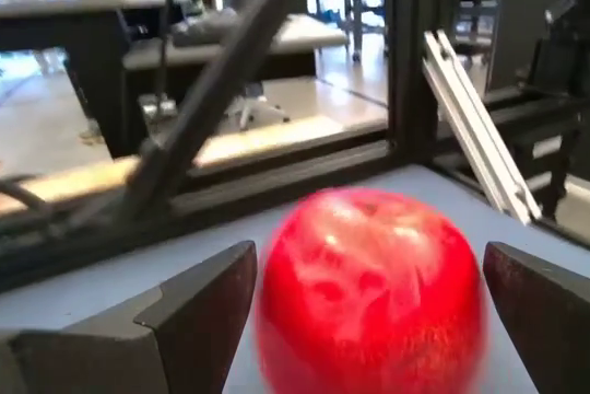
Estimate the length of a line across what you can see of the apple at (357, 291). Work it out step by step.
Real span: about 6.3 cm
Edges: (260, 291), (482, 291)
Span in the image = 482 - 260 = 222 px
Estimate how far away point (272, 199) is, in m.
0.262
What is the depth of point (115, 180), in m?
0.327
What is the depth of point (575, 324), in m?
0.070
